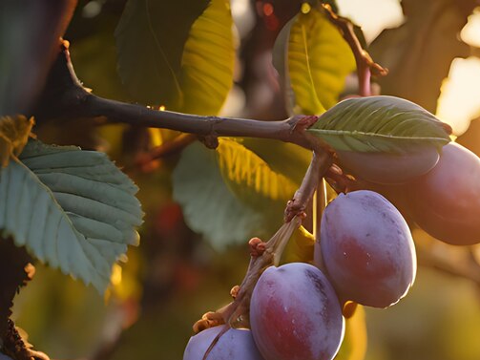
At its longest, the green leaf located at (379, 126) measures roughly 5.1 centimetres.
Relative to the camera, the cluster of plums located at (301, 338) sits at a depth of 47.9 centimetres.
In this image, the depth of the tree branch located at (112, 110) is roughly 50.1 centimetres.
The straight-line distance between the green leaf located at (379, 126) and the cluster of plums located at (301, 338) is 8.5 centimetres.
